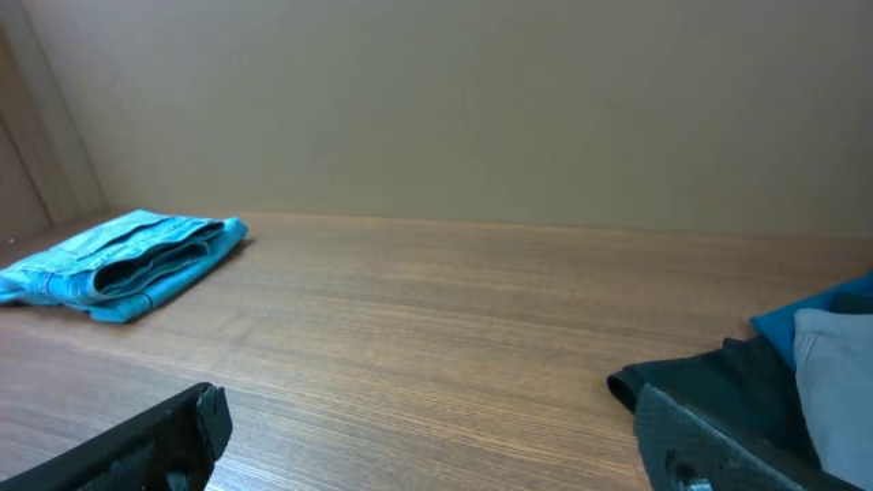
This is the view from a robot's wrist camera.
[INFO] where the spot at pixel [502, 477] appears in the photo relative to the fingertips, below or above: Below
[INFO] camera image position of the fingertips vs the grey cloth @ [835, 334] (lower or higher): Lower
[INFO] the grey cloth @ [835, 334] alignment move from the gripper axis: Right by 300 millimetres, down by 127 millimetres
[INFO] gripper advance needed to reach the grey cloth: 201 millimetres
